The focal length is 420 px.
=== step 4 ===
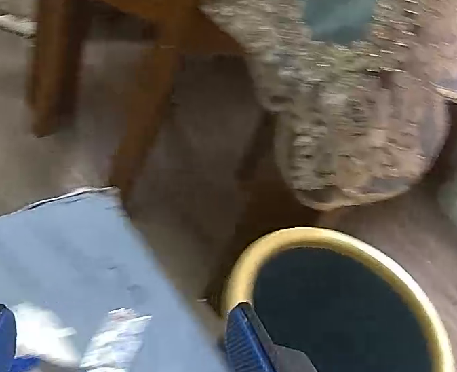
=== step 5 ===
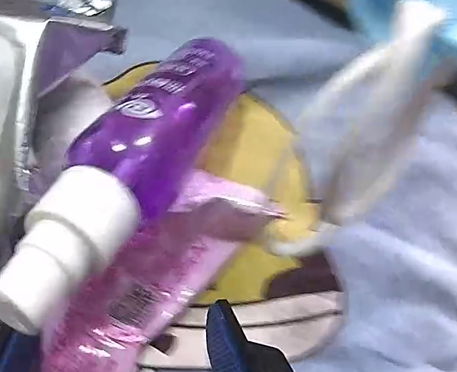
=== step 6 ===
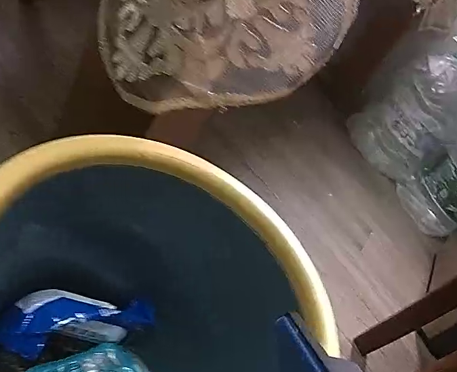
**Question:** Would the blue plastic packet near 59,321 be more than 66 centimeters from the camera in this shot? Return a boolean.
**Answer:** False

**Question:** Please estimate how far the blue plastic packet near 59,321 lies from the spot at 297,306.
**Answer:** The blue plastic packet near 59,321 and the spot at 297,306 sit about 19.7 centimeters from each other.

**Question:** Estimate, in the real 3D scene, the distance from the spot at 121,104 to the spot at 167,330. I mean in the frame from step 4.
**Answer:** The estimated distance from the spot at 167,330 to the spot at 121,104 is 88.9 centimeters.

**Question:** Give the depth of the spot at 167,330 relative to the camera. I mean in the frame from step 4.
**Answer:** From the lens, the spot at 167,330 is about 31.9 centimeters away.

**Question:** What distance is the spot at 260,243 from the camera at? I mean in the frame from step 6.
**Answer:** The distance from the camera to the spot at 260,243 is 32.6 centimeters.

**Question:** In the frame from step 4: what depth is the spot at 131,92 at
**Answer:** The camera is separated from the spot at 131,92 by 118.0 centimeters.

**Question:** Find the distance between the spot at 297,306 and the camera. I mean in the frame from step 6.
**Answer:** From where the picture was taken, the spot at 297,306 is about 30.4 centimeters away.

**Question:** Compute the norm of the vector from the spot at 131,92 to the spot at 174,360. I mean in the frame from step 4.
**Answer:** distance from the spot at 131,92 to the spot at 174,360 is roughly 99.9 centimeters

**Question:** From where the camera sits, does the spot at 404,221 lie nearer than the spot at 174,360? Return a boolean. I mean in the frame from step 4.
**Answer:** False

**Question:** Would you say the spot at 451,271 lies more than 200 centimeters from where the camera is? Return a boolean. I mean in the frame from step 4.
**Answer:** False

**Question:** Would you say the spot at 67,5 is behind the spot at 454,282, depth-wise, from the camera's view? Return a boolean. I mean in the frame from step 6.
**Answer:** True

